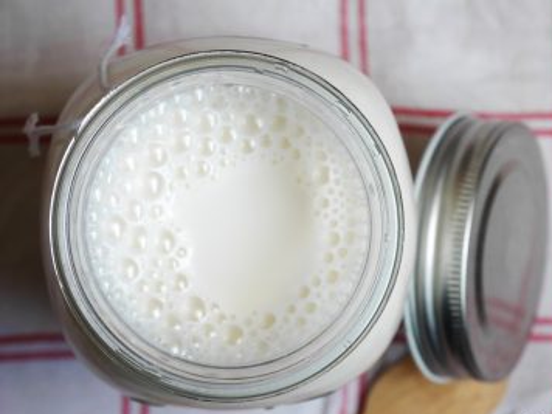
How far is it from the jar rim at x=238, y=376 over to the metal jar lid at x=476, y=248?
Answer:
About 8.8 cm.
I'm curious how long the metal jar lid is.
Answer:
It measures roughly 7.0 cm.
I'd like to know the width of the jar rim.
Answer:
Around 7.7 cm across.
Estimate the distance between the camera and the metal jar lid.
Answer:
It's roughly 33.6 cm from the lens.
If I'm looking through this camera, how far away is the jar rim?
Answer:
It's roughly 27.5 cm from the lens.
